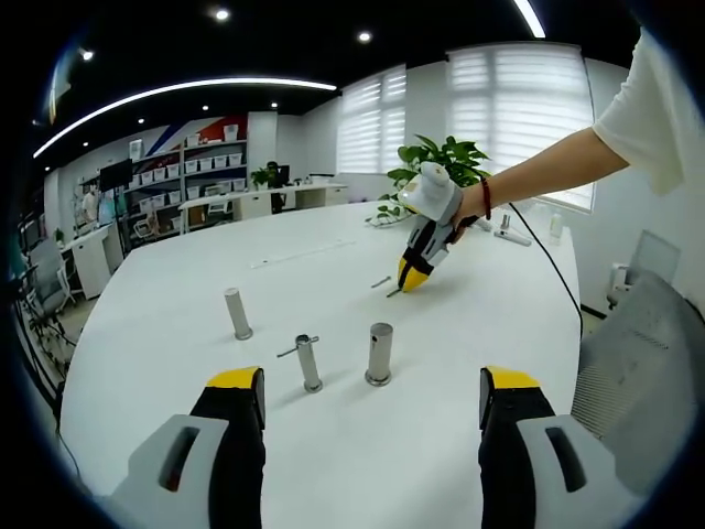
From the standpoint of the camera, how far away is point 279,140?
4571 millimetres

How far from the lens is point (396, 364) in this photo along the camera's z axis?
234mm

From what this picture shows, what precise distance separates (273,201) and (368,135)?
6.164ft

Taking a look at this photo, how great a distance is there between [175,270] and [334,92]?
484.9 centimetres

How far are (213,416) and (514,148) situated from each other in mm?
2648

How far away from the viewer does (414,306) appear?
1.121 ft

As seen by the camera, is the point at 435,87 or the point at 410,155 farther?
the point at 435,87

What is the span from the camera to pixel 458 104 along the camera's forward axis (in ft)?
6.850

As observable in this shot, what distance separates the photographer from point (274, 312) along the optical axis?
1.035 feet

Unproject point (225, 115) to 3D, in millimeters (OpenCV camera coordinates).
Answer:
(-3176, -3400, 3586)

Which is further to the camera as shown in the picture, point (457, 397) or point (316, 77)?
point (316, 77)

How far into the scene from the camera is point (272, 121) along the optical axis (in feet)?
14.101

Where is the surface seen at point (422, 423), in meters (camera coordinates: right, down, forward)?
(0.047, 0.134, 0.165)

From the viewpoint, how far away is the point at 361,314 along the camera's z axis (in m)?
0.320

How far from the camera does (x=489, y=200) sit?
289 mm

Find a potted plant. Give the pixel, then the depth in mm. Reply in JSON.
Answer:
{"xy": [446, 155], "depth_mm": 796}

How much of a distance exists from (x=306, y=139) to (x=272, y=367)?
579.0 centimetres

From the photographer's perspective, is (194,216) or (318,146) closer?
(194,216)
